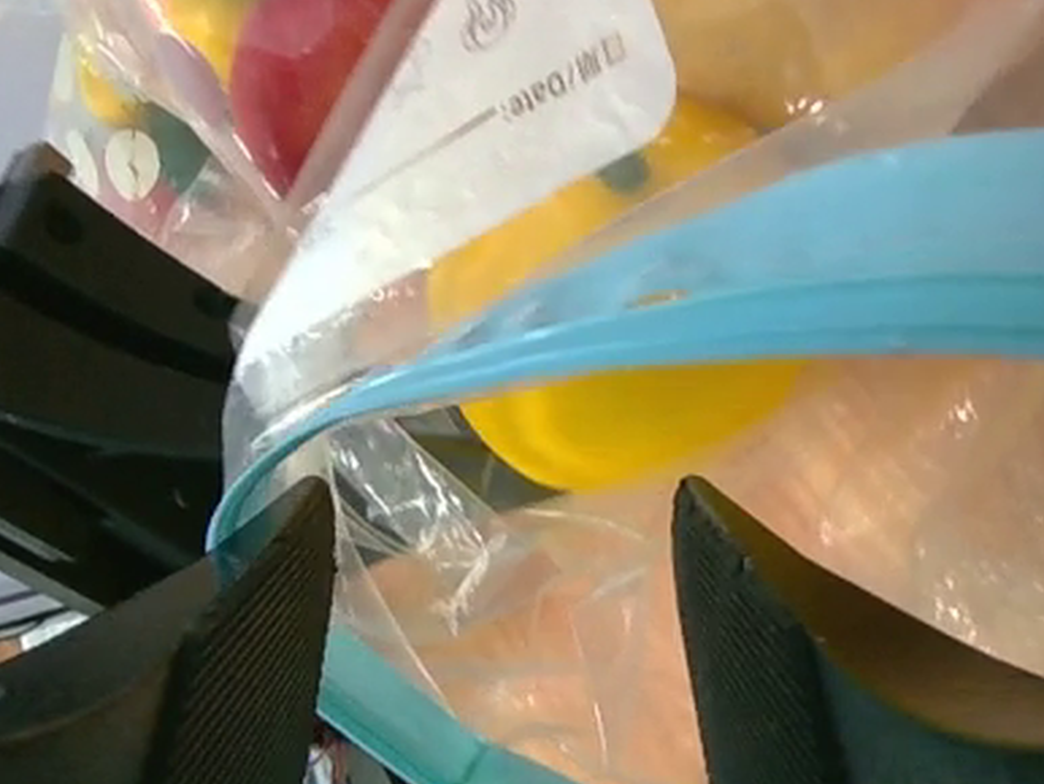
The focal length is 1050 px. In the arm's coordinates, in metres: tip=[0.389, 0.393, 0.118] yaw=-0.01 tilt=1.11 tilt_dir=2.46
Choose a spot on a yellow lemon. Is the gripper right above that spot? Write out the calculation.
Yellow lemon: pixel (607, 431)
Spot straight below the gripper: (942, 391)
Gap right in the picture: about -0.018 m
Gap up in the picture: about -0.001 m
Picture right, in the arm's axes = (cos(yaw), sin(yaw)) = (cos(-0.01), sin(-0.01)) = (1.000, -0.010)
Picture up, in the arm's axes = (-sin(yaw), cos(yaw)) = (0.010, 1.000)
Move = gap right * picture right + gap up * picture up = -0.018 * (1.000, -0.010) + (-0.001) * (0.010, 1.000) = (-0.018, -0.001) m
Goal = tip + move = (0.389, 0.393) + (-0.018, -0.001) = (0.371, 0.392) m
Length of the move = sqrt((-0.018)^2 + (-0.001)^2) = 0.018 m
Lined up (within 0.02 m)? 0.018 < 0.02, so yes
